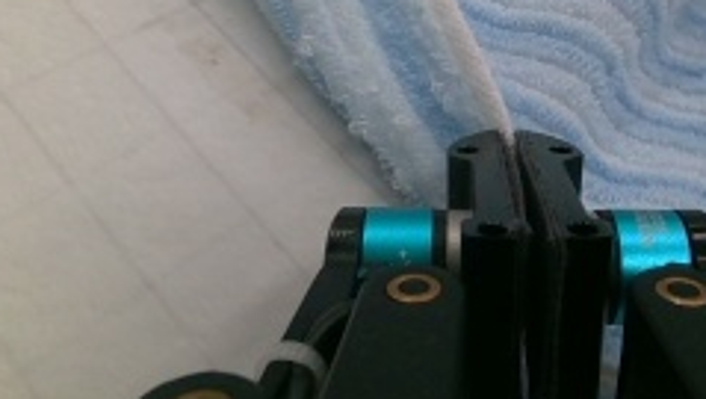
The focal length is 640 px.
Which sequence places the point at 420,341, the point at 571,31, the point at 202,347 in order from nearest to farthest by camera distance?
the point at 420,341 < the point at 202,347 < the point at 571,31

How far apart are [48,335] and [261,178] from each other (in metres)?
0.040

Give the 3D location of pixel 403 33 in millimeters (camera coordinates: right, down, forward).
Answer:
(9, -30, 113)

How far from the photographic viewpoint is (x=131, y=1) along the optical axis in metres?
0.136

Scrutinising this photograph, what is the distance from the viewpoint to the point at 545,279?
0.078 metres

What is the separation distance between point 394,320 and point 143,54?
8.8 centimetres

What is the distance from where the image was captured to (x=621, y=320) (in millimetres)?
78

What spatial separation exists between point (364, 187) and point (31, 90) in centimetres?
6.5

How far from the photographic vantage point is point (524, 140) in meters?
0.099

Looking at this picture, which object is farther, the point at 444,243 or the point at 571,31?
the point at 571,31

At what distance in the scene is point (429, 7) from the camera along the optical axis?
0.112 m

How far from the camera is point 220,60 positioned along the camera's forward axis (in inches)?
5.15

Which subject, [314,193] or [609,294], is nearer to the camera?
[609,294]

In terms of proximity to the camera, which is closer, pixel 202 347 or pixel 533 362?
pixel 533 362

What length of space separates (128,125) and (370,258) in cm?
6.1

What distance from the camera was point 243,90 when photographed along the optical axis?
12.8 cm

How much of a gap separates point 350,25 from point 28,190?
0.198 feet

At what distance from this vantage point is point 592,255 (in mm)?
74

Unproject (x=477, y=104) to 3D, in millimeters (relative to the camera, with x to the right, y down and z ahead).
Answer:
(21, -16, 105)

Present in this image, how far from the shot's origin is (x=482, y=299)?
77 mm

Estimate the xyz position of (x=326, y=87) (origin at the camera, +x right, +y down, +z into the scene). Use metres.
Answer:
(-0.004, -0.020, 0.113)

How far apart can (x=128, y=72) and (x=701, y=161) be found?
113 mm

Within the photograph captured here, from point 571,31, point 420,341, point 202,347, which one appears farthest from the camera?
point 571,31
